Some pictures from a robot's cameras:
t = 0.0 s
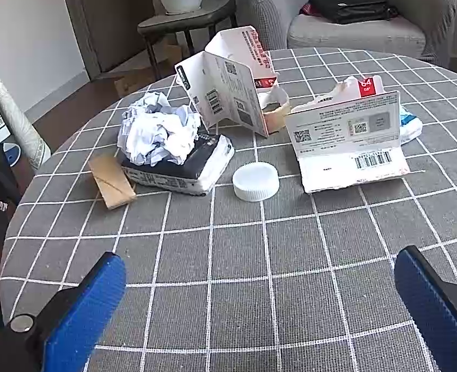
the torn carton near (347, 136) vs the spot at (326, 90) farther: The spot at (326, 90)
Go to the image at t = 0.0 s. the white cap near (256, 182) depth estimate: 21.8 cm
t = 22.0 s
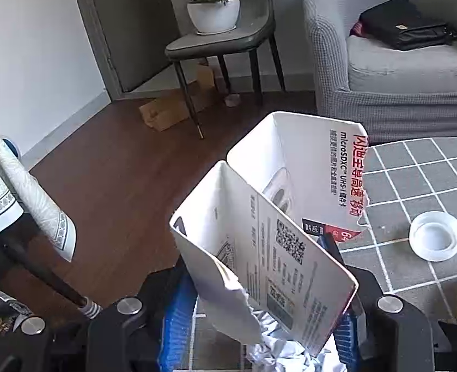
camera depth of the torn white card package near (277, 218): 8.4 cm
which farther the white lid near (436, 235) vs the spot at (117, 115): The spot at (117, 115)
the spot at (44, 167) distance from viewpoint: 172.5 cm
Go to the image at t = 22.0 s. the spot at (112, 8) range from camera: 205.9 cm
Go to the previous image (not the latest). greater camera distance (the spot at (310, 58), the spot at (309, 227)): The spot at (310, 58)
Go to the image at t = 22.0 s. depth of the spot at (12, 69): 155.2 cm
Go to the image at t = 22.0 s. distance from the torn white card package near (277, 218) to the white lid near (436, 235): 18.3 cm
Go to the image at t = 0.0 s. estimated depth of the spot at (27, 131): 68.7 cm
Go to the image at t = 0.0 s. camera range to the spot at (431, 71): 32.2 cm
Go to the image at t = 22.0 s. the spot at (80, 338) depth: 7.3 cm
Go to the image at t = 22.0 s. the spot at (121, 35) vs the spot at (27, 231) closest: The spot at (27, 231)
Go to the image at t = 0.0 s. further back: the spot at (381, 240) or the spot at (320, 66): The spot at (320, 66)
